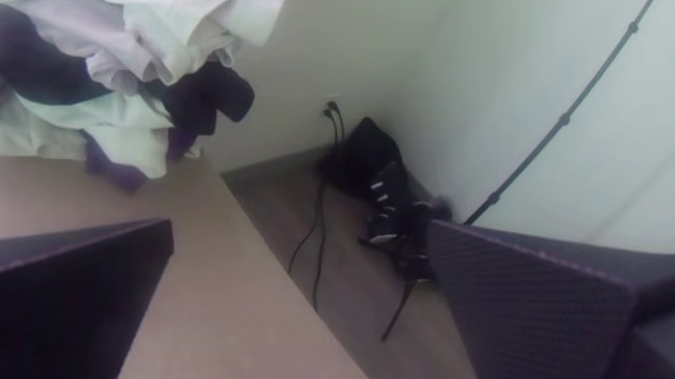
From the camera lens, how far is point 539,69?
4.263 feet

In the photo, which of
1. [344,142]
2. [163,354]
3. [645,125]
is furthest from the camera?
[344,142]

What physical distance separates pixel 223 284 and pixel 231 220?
6.7cm

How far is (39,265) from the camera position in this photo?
2.01 inches

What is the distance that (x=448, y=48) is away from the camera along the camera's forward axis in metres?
1.514

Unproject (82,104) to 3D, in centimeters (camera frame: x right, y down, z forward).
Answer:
(-20.3, -6.2, 28.0)

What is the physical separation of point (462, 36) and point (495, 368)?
1.571m

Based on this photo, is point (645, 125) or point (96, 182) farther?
point (645, 125)

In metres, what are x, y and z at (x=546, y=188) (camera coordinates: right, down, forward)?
(0.787, 0.020, 1.418)

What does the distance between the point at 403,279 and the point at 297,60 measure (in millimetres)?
929

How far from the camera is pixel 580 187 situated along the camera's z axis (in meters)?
1.325

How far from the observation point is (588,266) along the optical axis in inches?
2.18

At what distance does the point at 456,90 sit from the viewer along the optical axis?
1.555 m

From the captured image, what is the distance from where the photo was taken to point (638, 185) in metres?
1.165

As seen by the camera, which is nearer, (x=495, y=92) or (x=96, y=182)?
(x=96, y=182)

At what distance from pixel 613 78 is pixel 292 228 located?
49.75 inches

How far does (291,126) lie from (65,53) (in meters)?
1.213

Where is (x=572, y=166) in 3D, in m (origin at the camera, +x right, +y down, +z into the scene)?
(0.851, -0.052, 1.327)

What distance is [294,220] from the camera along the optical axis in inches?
61.17

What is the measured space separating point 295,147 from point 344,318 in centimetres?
67.1

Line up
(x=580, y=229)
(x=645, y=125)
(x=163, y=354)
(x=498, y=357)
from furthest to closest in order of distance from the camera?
(x=580, y=229) → (x=645, y=125) → (x=163, y=354) → (x=498, y=357)

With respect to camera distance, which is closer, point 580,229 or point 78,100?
point 78,100

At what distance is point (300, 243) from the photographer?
150.1cm
